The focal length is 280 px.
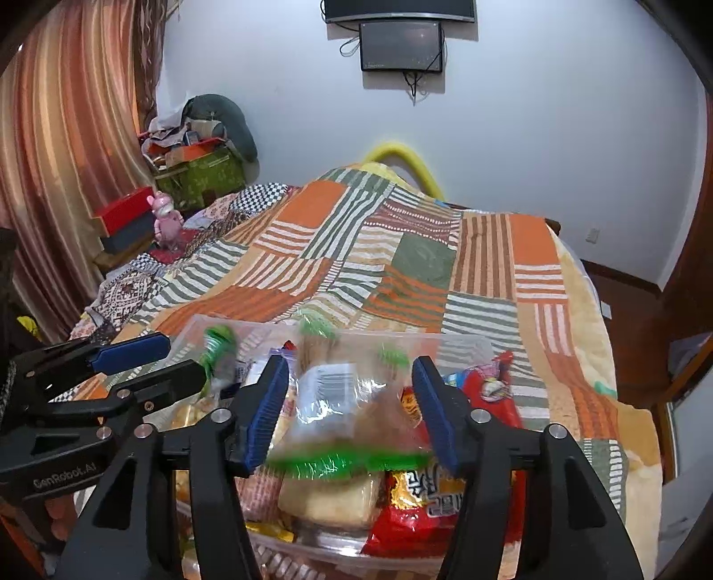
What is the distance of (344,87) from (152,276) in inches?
50.01

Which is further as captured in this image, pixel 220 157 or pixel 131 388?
pixel 220 157

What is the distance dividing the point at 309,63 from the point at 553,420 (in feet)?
5.527

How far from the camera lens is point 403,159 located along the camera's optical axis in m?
1.307

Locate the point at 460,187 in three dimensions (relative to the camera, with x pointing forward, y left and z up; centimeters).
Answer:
(132.4, -61.0, 58.9)

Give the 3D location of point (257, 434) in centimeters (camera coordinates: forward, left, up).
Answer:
(7.4, 2.8, -4.2)

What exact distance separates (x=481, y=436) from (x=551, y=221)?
94.9 centimetres

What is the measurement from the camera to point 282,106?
128.8cm

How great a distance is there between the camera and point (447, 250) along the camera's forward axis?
1.634ft

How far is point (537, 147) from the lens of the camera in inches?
39.62

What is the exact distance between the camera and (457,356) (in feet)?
0.635

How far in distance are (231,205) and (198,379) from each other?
1.030 meters

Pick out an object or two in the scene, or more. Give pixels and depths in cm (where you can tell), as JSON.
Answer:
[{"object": "blurred green packet", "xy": [219, 345]}, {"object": "pink toy", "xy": [166, 219], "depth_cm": 86.2}, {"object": "curtain", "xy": [67, 156]}, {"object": "clear plastic bin", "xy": [463, 341]}, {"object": "patchwork quilt", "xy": [401, 249], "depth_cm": 48.6}, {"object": "red packet", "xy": [419, 504], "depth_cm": 10.5}]

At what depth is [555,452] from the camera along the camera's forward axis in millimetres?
51

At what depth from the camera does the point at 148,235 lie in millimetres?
888

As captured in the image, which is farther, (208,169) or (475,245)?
(208,169)

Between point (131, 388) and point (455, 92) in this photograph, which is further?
point (455, 92)

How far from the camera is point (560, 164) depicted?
3.293ft
